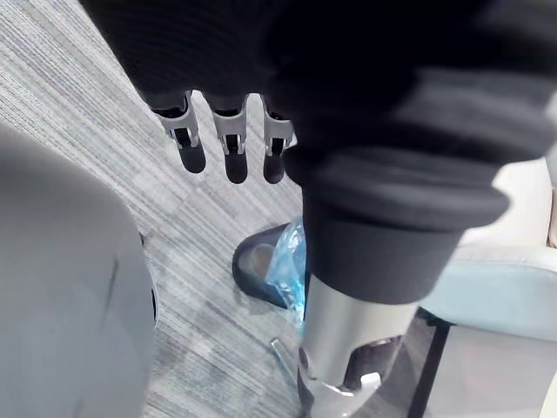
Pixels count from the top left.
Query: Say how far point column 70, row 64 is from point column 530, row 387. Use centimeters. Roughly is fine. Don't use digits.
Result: one hundred forty-five centimetres
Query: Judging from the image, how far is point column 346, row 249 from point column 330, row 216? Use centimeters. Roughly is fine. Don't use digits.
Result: one centimetre
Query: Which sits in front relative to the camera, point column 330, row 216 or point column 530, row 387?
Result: point column 330, row 216
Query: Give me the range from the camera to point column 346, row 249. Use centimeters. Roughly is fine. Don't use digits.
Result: seven centimetres
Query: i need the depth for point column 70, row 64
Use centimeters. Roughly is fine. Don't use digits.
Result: fifty centimetres
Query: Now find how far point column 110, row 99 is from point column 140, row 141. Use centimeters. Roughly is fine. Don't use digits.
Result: nine centimetres
